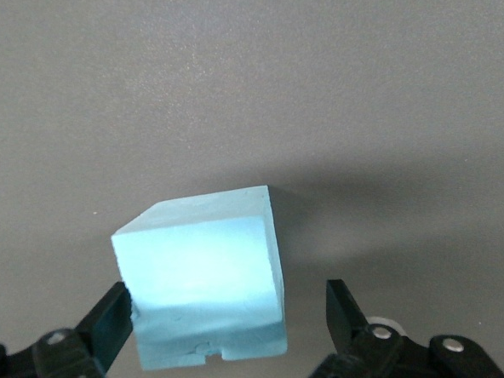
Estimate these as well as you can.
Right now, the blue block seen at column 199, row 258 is 2.2 in from the gripper tips.
